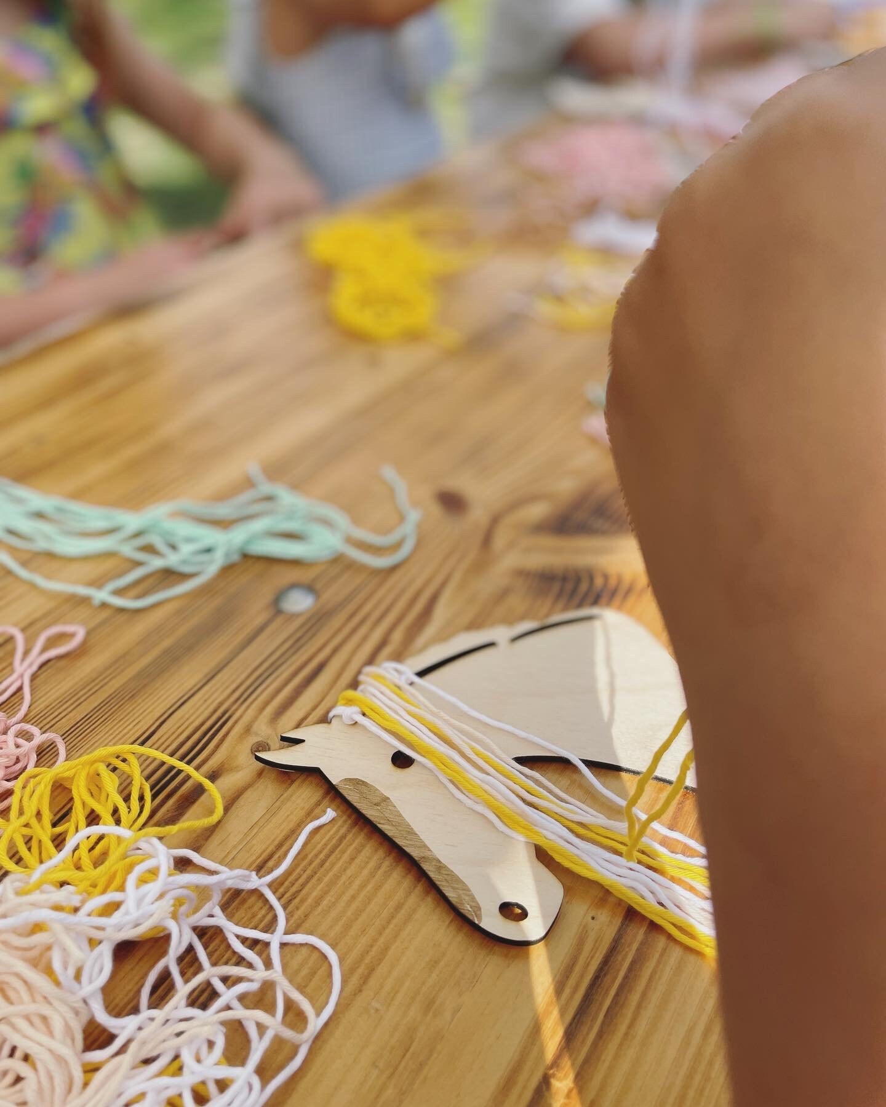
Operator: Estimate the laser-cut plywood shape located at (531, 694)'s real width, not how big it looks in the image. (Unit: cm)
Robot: 14.7 cm.
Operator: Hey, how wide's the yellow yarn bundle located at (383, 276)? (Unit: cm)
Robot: 12.3 cm.
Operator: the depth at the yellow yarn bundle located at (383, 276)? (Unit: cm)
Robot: 85.5 cm.
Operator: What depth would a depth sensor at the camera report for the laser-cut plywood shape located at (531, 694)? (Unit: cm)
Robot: 56.6 cm.
